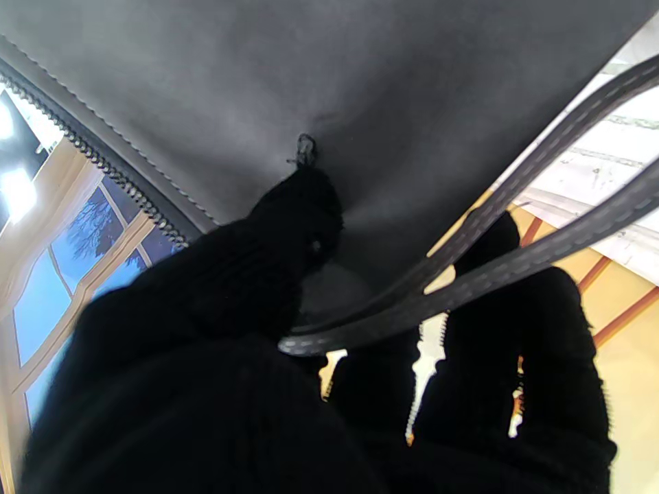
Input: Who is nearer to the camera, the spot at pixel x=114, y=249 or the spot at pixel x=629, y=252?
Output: The spot at pixel x=629, y=252.
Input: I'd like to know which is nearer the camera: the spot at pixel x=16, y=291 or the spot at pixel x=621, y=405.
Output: The spot at pixel x=621, y=405.
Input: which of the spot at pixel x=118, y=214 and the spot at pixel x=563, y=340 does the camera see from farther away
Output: The spot at pixel x=118, y=214.
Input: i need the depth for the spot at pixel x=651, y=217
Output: Approx. 29.7 cm.
